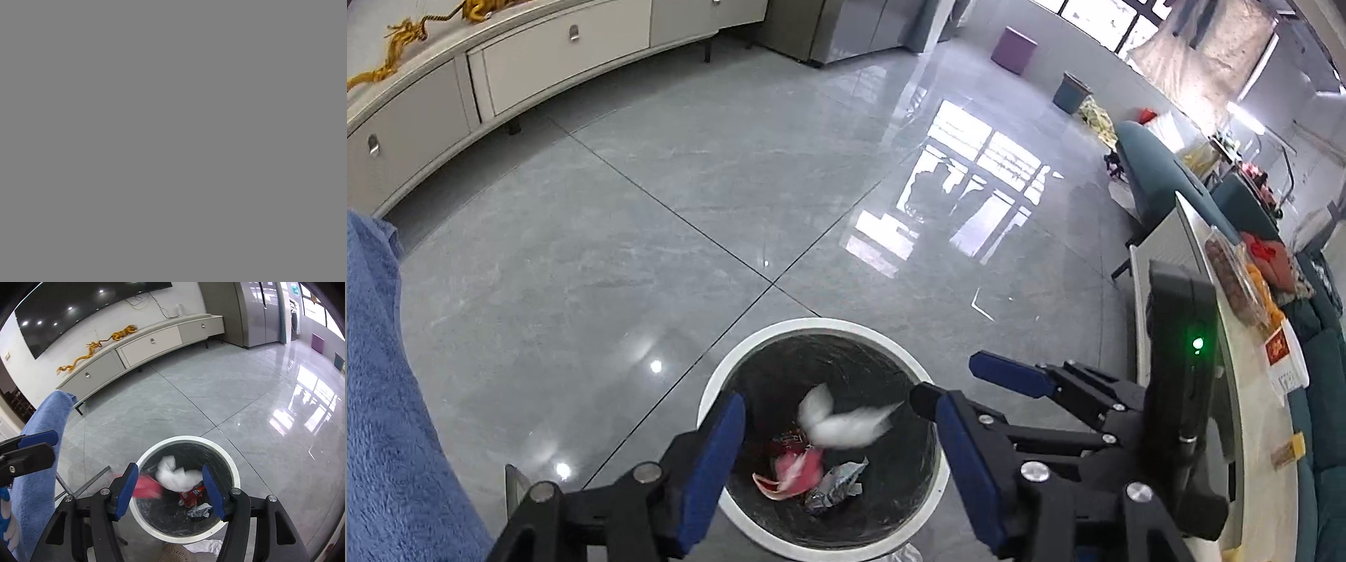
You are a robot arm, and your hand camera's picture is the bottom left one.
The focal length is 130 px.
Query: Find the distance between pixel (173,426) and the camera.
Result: 70.8 centimeters
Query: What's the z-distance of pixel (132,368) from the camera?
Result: 107.8 centimeters
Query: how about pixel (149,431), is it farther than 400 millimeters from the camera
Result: Yes
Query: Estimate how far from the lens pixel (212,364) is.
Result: 99.1 centimeters
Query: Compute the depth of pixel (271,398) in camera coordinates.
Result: 63.8 centimeters
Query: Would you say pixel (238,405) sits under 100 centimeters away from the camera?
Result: Yes
